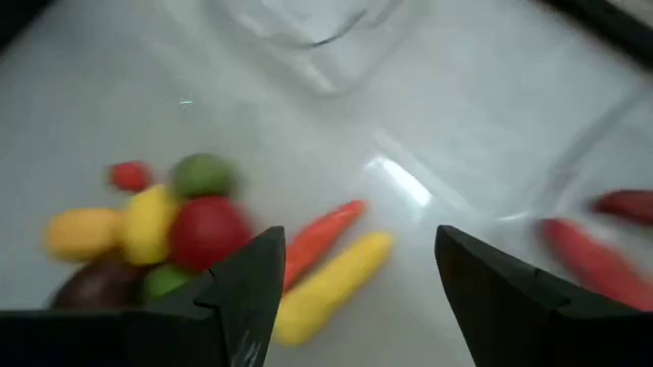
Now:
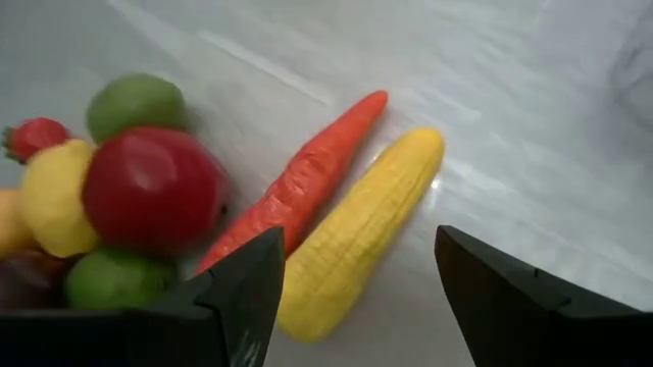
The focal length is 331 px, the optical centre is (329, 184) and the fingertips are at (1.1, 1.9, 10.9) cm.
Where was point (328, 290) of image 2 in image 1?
[309, 320]
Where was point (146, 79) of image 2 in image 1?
[212, 162]
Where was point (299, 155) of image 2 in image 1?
[301, 234]
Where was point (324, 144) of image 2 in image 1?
[317, 231]
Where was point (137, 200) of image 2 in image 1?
[201, 242]
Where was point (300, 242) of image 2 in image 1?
[294, 286]
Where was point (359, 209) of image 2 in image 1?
[333, 278]
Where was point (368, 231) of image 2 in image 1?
[336, 292]
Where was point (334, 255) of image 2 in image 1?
[314, 301]
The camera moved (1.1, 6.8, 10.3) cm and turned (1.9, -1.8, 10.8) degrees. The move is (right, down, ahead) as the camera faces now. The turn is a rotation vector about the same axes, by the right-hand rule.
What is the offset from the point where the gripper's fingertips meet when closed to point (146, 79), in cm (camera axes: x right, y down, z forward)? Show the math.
Same point in image 1: (212, 162)
Lens distortion: small
With the camera's turn undone = (212, 162) rotated by (-1.9, 1.8, -10.8) degrees = (223, 194)
Shift in y = 194 - 79 = 115 px
Pixels from centre = 194 - 184 = 10 px
Depth = (focal length · move down - pixels from centre · move ahead) / shift = (331 · 6.8 - 10 · 10.3) / 115 = (2250.8 - 103) / 115 = 2147.8 / 115 = 18.7 cm
Right of the camera ≈ -10.5 cm
Down from the camera ≈ -6.1 cm
Offset = (right, down, depth) - fingertips = (-10.5, -6.1, 18.7) - (1.1, 1.9, 10.9) = (-11.6, -8.0, 7.8) cm
Would closing now pinch that exact spot? no
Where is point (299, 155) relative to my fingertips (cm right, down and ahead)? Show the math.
Same point in image 1: (301, 234)
Lens distortion: small
With the camera's turn undone = (301, 234) rotated by (-1.9, 1.8, -10.8) degrees = (322, 249)
Shift in y = 249 - 155 = 94 px
Pixels from centre = 249 - 184 = 65 px
Depth = (focal length · move down - pixels from centre · move ahead) / shift = (331 · 6.8 - 65 · 10.3) / 94 = (2250.8 - 669.5) / 94 = 1581.3 / 94 = 16.8 cm
Right of the camera = (x - centre x) · depth / focal length = (299 - 329) · 16.8 / 331 = -1.5 cm
Down from the camera = (y - centre y) · depth / focal length = (155 - 184) · 16.8 / 331 = -1.5 cm
Offset = (right, down, depth) - fingertips = (-1.5, -1.5, 16.8) - (1.1, 1.9, 10.9) = (-2.6, -3.4, 5.9) cm
Would closing now pinch that exact spot? no
